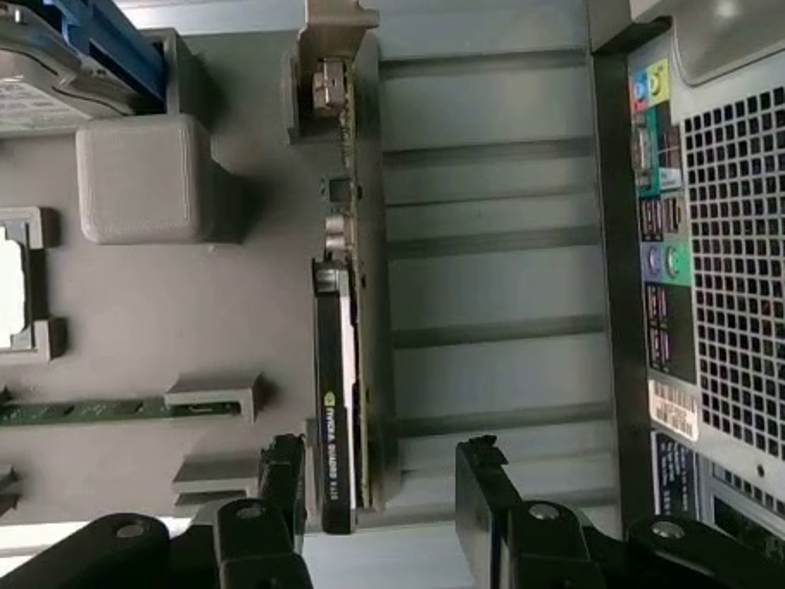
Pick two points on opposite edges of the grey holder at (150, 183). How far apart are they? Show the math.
Physical span ≈ 2.9 cm
Edge pixels: (157, 116), (162, 242)
Span in the image = √((162 − 157)² + (242 − 116)²) = 126 px
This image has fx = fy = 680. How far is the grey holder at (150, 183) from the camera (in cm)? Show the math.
Depth = focal length × physical span / span in the image = 680 × 2.9 / 126 = 15.7 cm
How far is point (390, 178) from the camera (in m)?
0.300
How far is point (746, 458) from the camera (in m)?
0.221
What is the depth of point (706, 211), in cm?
23.8
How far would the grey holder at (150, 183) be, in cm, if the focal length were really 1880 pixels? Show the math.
Depth = focal length × physical span / span in the image = 1880 × 2.9 / 126 = 43.3 cm
